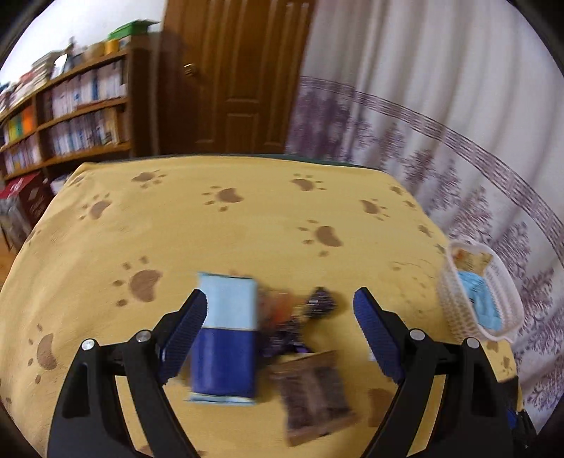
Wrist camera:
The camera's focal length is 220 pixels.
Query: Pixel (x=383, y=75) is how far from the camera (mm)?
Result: about 478 millimeters
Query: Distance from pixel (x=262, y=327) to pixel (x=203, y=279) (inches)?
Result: about 2.6 inches
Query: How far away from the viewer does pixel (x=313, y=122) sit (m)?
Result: about 0.871 meters
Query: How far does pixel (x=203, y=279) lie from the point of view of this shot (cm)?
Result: about 18.4 centimeters
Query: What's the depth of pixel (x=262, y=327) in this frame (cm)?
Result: about 17.8 centimeters
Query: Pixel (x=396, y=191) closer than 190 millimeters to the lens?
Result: no
